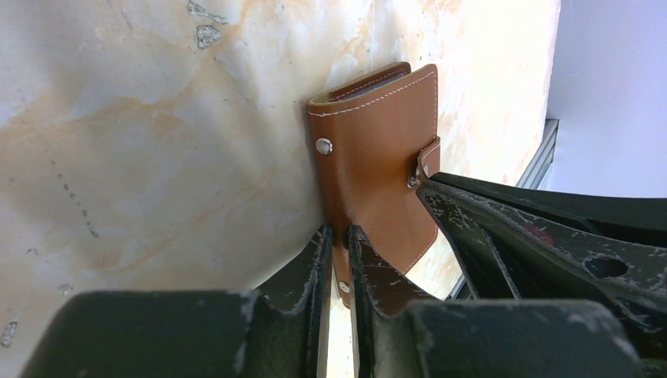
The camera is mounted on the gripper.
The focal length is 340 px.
The range from the camera to the surface at 360,42 is 14.4 cm.
From the lens, the surface at 520,298 is about 12.2 cm away.
The distance from the camera to the surface at 473,187 is 14.2 cm.
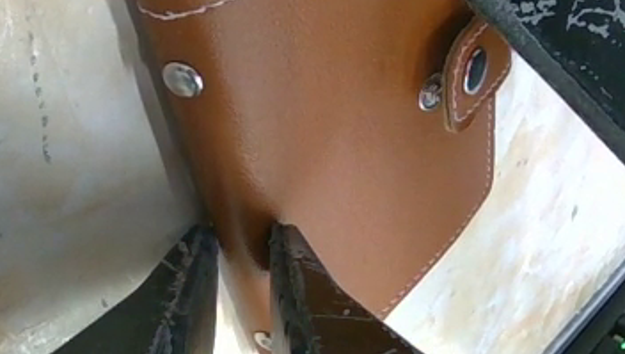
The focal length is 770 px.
The range from the camera to the surface at 579,289 is 38.8 cm.
From the lens, the surface at 588,64 is about 14.4 cm away.
The distance from the camera to the surface at 110,98 is 12.0 cm.
